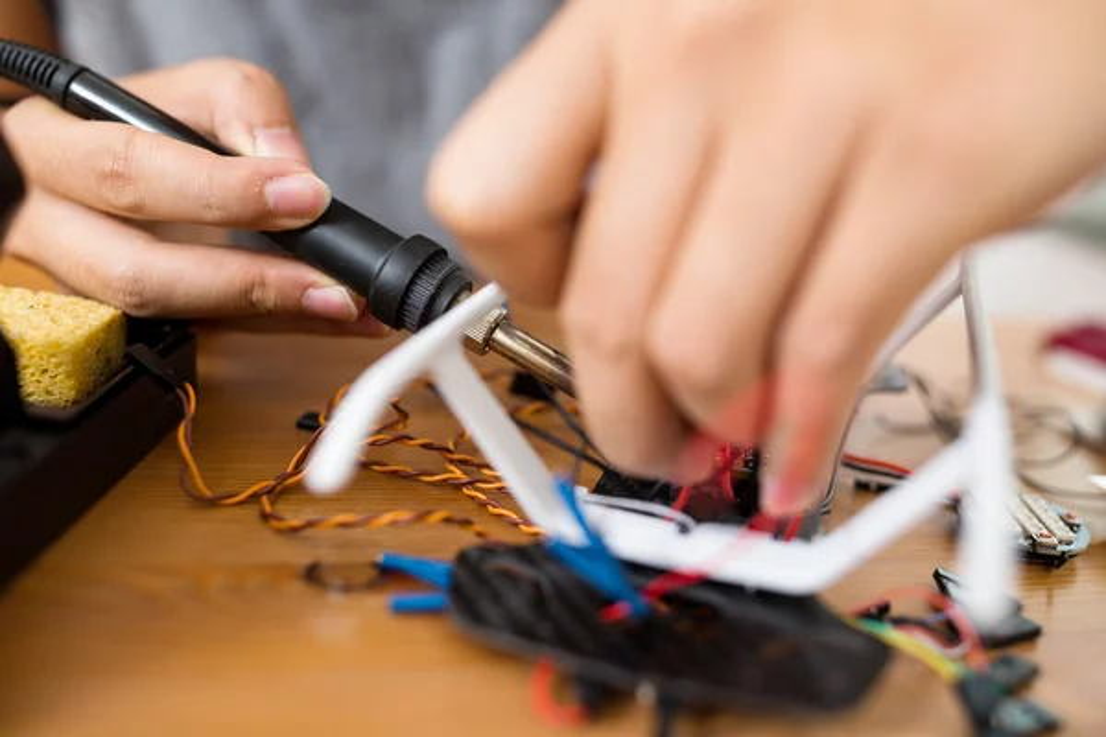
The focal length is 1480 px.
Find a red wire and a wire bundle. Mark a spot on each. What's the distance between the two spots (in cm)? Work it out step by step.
Red wire: at (550, 701), depth ≈ 33.2 cm
Wire bundle: at (380, 437), depth ≈ 45.6 cm
Offset across the image ≈ 7.5 cm
Depth offset = 45.6 − 33.2 = 12.4 cm
Straight-line distance = √(offset across the image² + depth offset²) = √(7.5² + 12.4²) = 14.5 cm
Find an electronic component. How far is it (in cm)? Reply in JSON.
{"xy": [668, 636], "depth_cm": 33.3}
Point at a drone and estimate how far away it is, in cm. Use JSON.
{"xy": [703, 542], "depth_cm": 36.7}
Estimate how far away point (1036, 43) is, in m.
0.321
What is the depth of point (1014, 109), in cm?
31.7
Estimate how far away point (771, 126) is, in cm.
31.9
